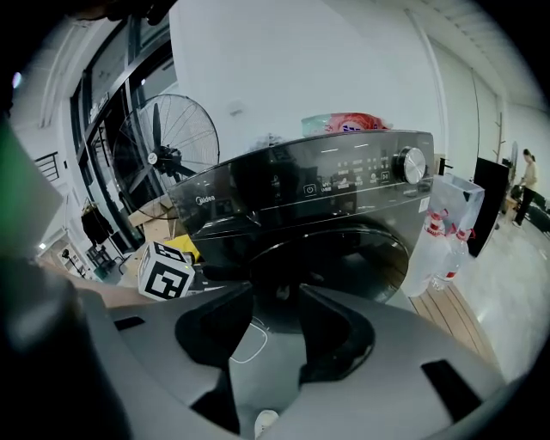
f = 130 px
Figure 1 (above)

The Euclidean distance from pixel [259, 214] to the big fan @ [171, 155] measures 806mm.
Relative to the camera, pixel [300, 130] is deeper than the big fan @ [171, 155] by 152mm.
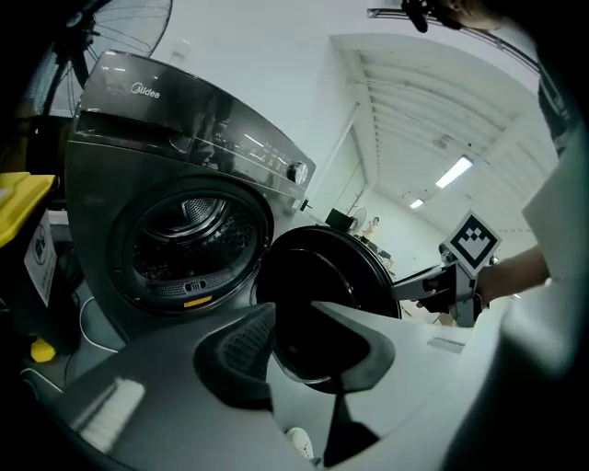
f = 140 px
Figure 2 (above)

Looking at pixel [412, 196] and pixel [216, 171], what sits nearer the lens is pixel [216, 171].
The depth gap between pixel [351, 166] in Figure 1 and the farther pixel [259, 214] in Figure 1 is 52mm.
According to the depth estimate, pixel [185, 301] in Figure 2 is 353mm from the camera.
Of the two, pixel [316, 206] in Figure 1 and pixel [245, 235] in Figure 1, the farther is pixel [245, 235] in Figure 1.
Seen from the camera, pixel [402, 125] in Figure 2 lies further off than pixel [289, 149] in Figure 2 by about 1352mm.
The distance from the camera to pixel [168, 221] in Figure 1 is 941mm.
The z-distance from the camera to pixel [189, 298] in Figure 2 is 363mm.
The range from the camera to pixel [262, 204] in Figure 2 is 361mm.
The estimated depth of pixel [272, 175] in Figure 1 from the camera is 187mm.
